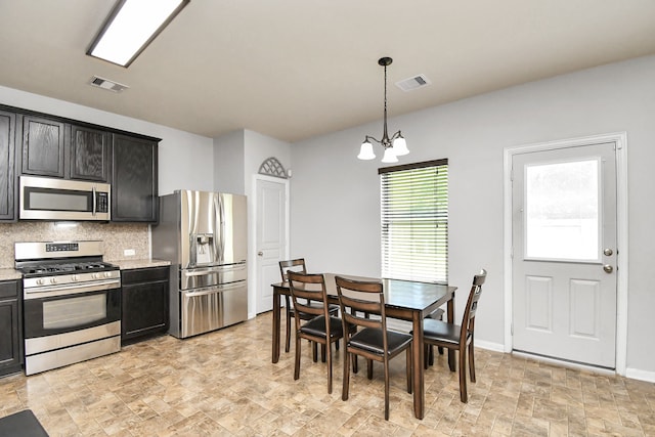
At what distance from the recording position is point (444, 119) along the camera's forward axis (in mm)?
3811

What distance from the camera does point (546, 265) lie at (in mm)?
3180

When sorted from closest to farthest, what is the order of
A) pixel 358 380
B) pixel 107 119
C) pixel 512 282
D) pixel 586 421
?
pixel 586 421, pixel 358 380, pixel 512 282, pixel 107 119

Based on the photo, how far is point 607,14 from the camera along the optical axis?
2225 mm

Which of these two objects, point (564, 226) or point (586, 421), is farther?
point (564, 226)

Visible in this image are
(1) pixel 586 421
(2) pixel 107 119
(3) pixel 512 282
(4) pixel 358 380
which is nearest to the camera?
(1) pixel 586 421

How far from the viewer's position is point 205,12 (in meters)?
2.18

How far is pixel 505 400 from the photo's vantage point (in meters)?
2.45

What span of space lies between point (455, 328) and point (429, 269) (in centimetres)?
128

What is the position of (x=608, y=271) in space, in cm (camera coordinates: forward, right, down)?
(289, 253, 48)

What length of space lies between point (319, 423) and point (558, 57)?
11.6 feet

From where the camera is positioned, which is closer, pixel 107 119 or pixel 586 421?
pixel 586 421

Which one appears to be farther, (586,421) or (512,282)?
(512,282)

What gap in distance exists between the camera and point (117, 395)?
8.41ft

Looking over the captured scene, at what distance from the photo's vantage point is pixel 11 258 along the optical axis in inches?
131

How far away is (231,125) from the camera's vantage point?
4555 millimetres

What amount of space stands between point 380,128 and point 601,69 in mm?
2303

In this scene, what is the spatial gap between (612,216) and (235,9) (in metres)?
3.55

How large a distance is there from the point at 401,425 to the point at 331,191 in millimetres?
3312

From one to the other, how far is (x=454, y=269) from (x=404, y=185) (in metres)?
1.21

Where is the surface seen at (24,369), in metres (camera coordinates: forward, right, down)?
(2.95, -2.79, 1.39)

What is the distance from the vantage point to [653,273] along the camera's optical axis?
273 cm

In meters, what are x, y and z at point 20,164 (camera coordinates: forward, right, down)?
(3.13, -3.00, -0.53)
